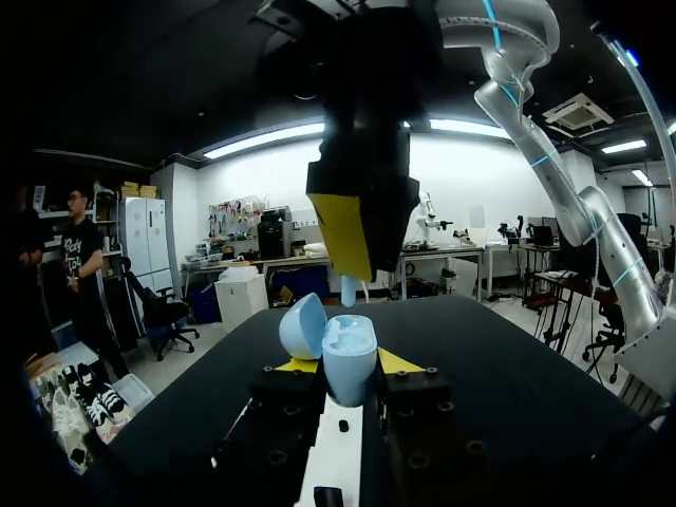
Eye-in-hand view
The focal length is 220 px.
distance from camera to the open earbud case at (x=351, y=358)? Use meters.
Close to 0.090 meters.
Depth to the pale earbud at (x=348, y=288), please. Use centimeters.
The pale earbud at (x=348, y=288) sits about 11.1 centimeters away.
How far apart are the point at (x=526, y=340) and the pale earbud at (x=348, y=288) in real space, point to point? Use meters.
About 0.428 meters.
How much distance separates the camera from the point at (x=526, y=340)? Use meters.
0.324 meters, roughly.
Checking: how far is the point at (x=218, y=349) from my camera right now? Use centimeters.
The point at (x=218, y=349) sits about 41.4 centimeters away.
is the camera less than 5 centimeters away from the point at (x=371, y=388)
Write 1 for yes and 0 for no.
0
